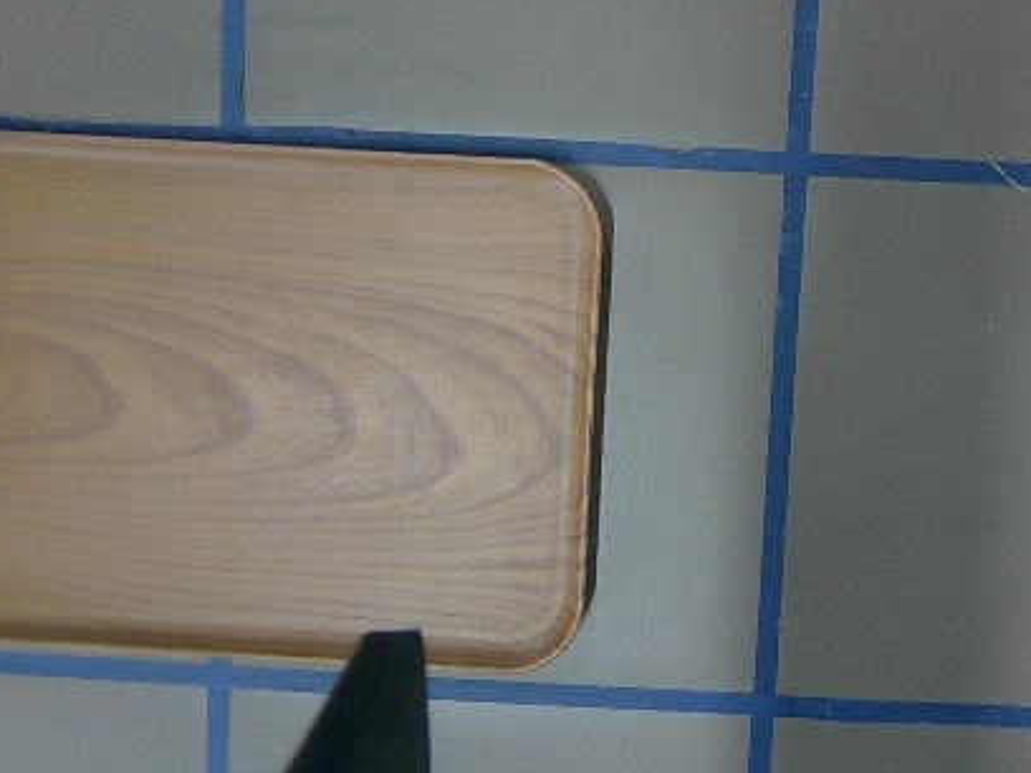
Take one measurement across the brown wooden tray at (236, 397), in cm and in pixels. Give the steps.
True size ≈ 22.3 cm
Edges: (220, 649), (247, 147)
Size in the image = √((247 − 220)² + (649 − 147)²) = 503 px
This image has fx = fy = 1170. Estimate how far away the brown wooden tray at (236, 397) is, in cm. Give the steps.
Distance = focal length × true size ÷ size in the image = 1170 × 22.3 ÷ 503 = 51.9 cm
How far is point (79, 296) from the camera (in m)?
0.51
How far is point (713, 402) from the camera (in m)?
0.51
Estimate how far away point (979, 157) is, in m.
0.50
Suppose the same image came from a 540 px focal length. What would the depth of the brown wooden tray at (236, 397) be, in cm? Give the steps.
Distance = focal length × true size ÷ size in the image = 540 × 22.3 ÷ 503 = 23.9 cm
